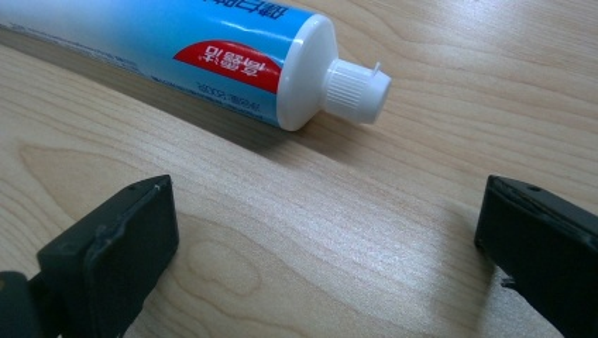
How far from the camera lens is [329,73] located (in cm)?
9.3

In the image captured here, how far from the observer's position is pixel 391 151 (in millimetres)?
112

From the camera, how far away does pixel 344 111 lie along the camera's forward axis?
95 mm

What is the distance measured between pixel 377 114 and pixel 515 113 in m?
0.066

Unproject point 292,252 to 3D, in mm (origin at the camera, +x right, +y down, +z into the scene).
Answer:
(-2, 26, 96)

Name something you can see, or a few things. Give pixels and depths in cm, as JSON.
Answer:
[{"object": "toothpaste tube", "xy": [213, 58], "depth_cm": 9.3}]

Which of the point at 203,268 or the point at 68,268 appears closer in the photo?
the point at 68,268

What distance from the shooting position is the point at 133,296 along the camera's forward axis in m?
0.064

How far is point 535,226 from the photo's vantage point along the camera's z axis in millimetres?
66

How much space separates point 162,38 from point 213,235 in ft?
0.215

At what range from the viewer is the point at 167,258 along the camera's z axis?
0.085m

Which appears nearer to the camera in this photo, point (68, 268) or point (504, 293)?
point (68, 268)

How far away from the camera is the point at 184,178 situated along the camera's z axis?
0.354ft

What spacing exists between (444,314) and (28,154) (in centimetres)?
15.2

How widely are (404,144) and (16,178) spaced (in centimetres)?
14.0

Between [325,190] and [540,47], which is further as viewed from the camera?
[540,47]

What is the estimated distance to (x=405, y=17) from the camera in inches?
5.66

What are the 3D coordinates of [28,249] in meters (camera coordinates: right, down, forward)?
(-0.086, 0.026, 0.097)
